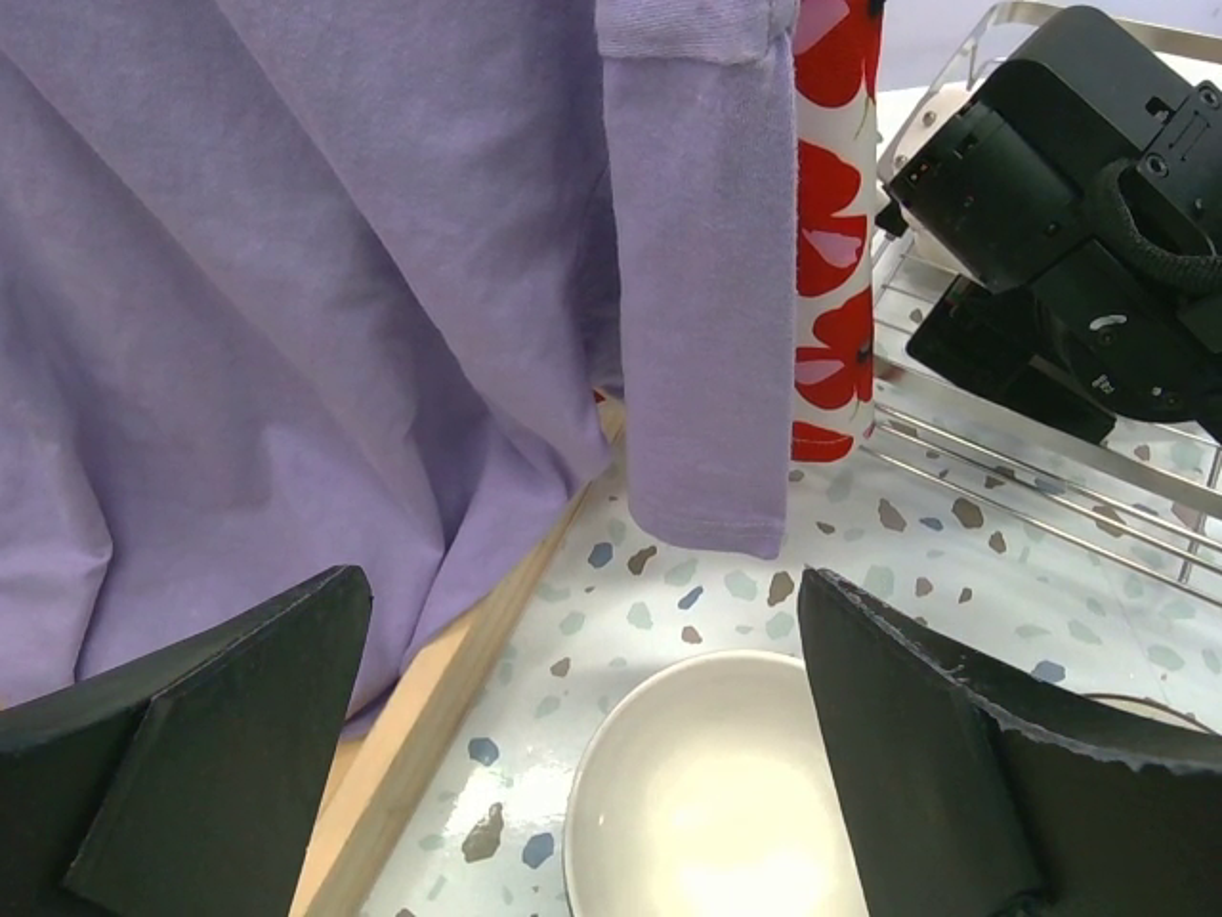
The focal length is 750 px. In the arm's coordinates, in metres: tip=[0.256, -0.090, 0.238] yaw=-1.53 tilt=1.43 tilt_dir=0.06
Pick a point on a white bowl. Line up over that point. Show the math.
White bowl: pixel (701, 803)
Going straight down, the gripper lands at: (633, 744)
Error right in the picture ~ 0.022 m
Error up in the picture ~ -0.013 m
Picture right, in the arm's axes = (cos(yaw), sin(yaw)) = (cos(-1.53), sin(-1.53)) = (0.041, -0.999)
Picture up, in the arm's axes = (-sin(yaw), cos(yaw)) = (0.999, 0.041)
Move = error right * picture right + error up * picture up = 0.022 * (0.041, -0.999) + (-0.013) * (0.999, 0.041) = (-0.012, -0.023) m
Goal = tip + move = (0.256, -0.090) + (-0.012, -0.023) = (0.244, -0.113) m
Length of the move = sqrt((-0.012)**2 + (-0.023)**2) = 0.026 m
Lined up before the move (within 0.02 m)? 0.026 >= 0.02, so no
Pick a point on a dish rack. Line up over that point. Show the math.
Dish rack: pixel (1152, 476)
Going straight down, the gripper lands at: (633, 744)
Error right in the picture ~ 0.202 m
Error up in the picture ~ 0.092 m
Picture right, in the arm's axes = (cos(yaw), sin(yaw)) = (cos(-1.53), sin(-1.53)) = (0.041, -0.999)
Picture up, in the arm's axes = (-sin(yaw), cos(yaw)) = (0.999, 0.041)
Move = error right * picture right + error up * picture up = 0.202 * (0.041, -0.999) + 0.092 * (0.999, 0.041) = (0.100, -0.198) m
Goal = tip + move = (0.256, -0.090) + (0.100, -0.198) = (0.356, -0.288) m
Length of the move = sqrt(0.100**2 + (-0.198)**2) = 0.222 m
Lined up before the move (within 0.02 m)? 0.222 >= 0.02, so no
